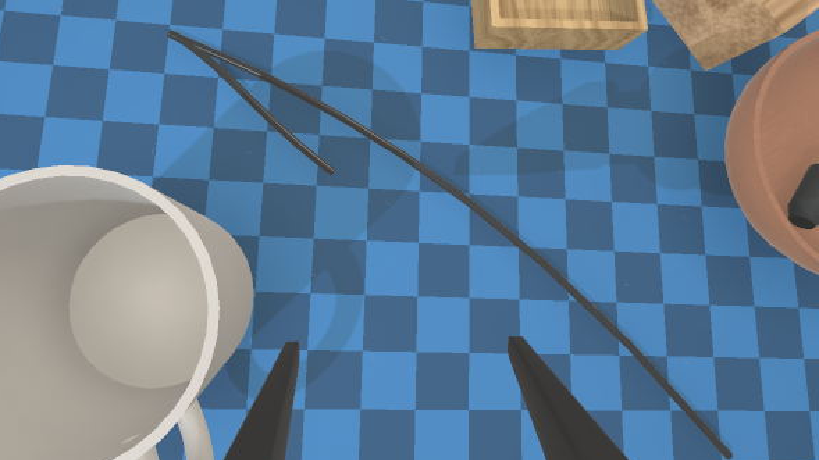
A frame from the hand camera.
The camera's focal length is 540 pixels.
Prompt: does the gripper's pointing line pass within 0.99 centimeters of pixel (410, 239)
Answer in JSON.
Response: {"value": false}

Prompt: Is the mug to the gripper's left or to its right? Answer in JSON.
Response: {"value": "left"}

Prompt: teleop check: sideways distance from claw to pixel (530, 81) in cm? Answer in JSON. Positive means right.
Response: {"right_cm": 8.0}

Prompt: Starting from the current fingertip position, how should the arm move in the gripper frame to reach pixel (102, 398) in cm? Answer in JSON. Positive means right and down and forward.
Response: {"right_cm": -11.4, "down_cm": 5.4, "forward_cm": 4.8}

